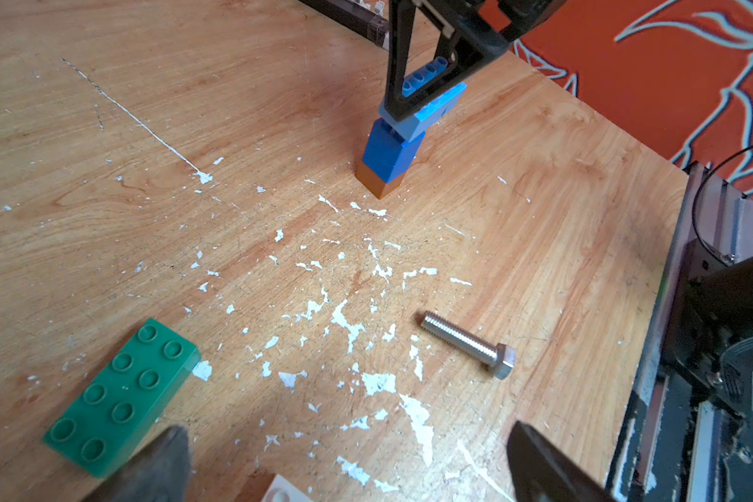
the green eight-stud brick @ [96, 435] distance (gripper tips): 13cm.
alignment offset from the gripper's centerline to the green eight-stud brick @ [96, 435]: Left: 11cm / down: 5cm.
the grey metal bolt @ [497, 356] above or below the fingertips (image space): Above.
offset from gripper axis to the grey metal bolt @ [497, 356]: Right: 10cm / down: 7cm.
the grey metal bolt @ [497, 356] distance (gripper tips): 16cm.
